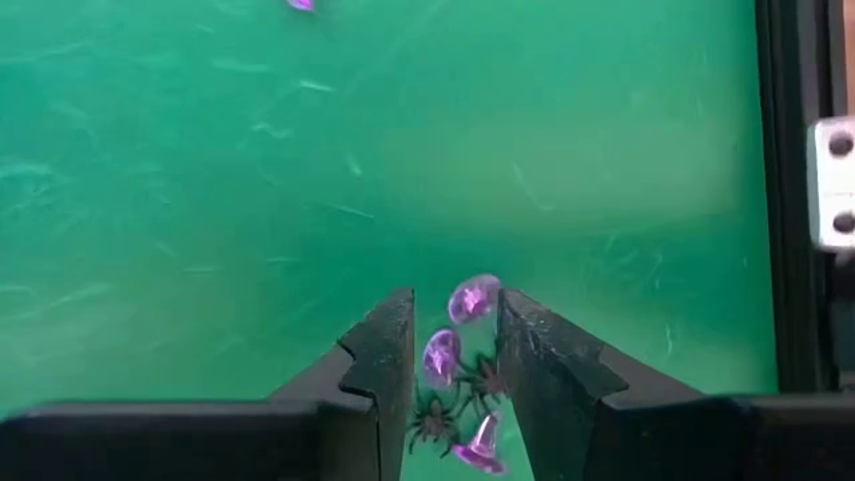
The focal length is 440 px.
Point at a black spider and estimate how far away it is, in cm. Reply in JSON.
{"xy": [434, 420], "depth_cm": 17.9}
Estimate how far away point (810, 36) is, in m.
0.169
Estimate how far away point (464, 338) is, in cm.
17.8
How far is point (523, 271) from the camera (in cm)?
17.9
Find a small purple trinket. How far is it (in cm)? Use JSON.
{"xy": [473, 299], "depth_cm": 17.8}
